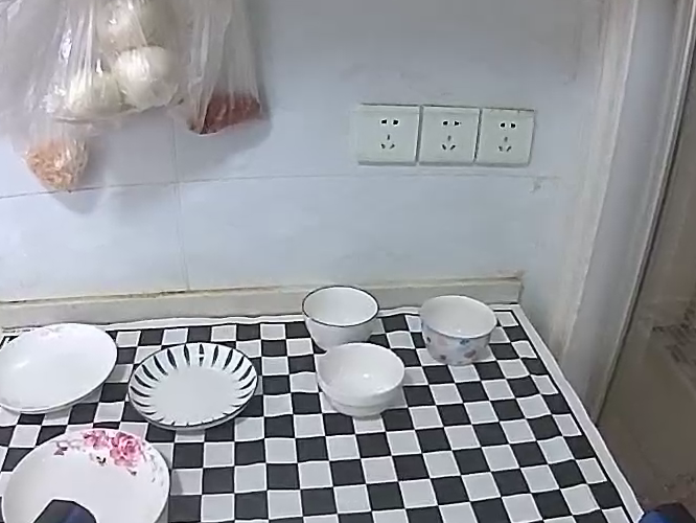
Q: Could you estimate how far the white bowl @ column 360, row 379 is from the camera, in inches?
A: 33.4
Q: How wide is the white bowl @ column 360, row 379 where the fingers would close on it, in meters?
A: 0.111
